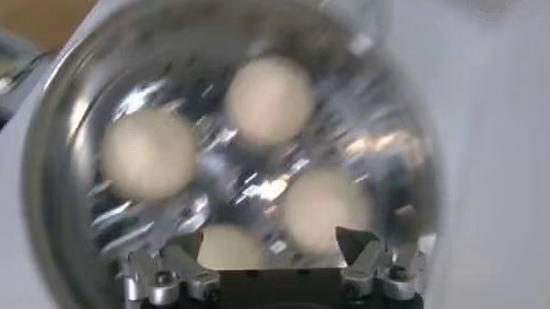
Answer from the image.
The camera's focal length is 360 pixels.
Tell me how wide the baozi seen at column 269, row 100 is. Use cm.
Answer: 7.7 centimeters, roughly.
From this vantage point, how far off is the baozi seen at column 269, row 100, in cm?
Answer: That's 31.1 centimeters.
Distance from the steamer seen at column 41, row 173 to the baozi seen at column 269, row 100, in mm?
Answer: The distance is about 179 millimeters.
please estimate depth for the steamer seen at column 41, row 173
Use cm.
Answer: Its depth is about 22.8 centimeters.
